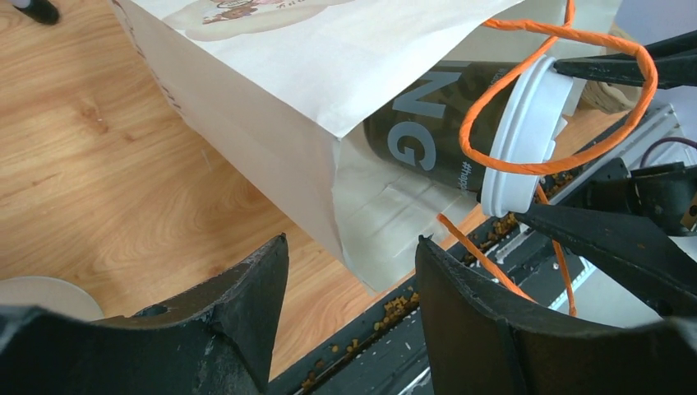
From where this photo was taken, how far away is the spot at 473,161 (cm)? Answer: about 17.2 cm
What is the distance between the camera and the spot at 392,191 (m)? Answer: about 0.232 m
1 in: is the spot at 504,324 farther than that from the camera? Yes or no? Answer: yes
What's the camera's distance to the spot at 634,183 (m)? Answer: about 0.468 m
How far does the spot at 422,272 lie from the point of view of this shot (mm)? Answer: about 132 mm
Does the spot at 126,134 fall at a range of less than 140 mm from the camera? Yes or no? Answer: no
